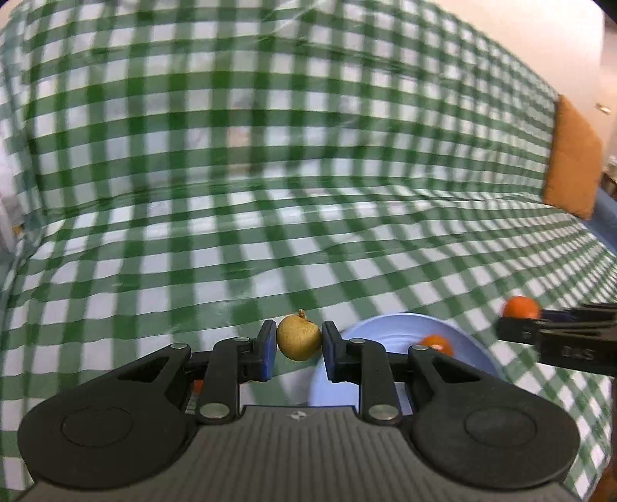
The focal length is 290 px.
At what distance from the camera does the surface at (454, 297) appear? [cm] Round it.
It's roughly 33 centimetres from the lens.
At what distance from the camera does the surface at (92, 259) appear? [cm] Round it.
It's roughly 28 centimetres from the lens.
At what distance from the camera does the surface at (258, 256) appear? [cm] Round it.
It's roughly 34 centimetres from the lens.
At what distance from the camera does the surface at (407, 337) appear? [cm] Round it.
It's roughly 27 centimetres from the lens.
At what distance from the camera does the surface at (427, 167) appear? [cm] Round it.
It's roughly 55 centimetres from the lens.
